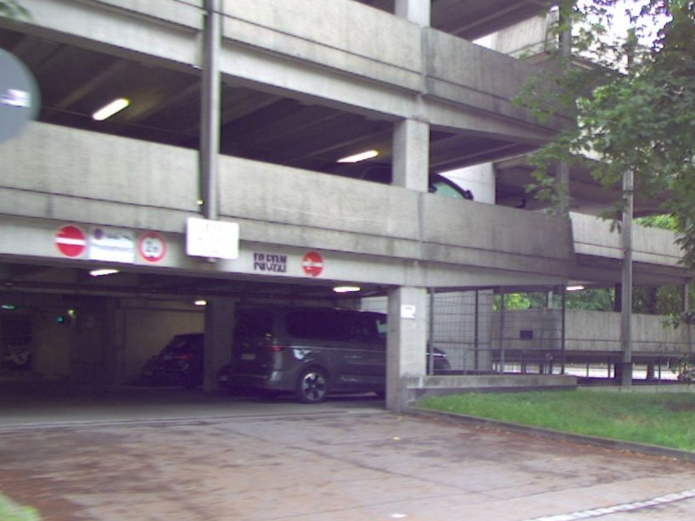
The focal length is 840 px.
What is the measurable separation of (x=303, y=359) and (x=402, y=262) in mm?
3166

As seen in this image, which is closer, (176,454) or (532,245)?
(176,454)

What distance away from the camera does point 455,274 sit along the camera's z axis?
50.7 feet

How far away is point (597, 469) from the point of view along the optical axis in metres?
8.78

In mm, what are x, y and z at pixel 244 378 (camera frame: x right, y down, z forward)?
(-1995, 2240, 16810)

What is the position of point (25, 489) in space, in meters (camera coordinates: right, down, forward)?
(-2.71, 1.88, 7.38)

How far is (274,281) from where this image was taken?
20.4 metres

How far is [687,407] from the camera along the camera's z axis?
1402cm

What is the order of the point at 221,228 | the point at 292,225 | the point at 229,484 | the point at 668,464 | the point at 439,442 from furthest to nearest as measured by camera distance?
1. the point at 292,225
2. the point at 221,228
3. the point at 439,442
4. the point at 668,464
5. the point at 229,484

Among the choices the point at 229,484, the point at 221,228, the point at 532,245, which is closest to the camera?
the point at 229,484

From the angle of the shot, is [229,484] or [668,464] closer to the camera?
[229,484]

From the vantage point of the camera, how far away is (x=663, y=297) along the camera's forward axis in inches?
1482

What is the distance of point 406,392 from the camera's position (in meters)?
14.5

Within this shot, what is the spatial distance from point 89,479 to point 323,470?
220 cm

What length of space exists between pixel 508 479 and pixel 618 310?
748 inches

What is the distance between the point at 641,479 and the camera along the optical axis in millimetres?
8206

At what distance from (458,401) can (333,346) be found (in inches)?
154

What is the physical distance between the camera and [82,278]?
63.0ft

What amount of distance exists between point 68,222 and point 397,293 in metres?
5.60

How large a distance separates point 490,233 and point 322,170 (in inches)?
132

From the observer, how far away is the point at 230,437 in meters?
10.7

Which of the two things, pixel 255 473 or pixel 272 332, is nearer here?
pixel 255 473

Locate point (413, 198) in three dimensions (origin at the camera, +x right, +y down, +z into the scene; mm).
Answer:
(1183, -1047, 14876)
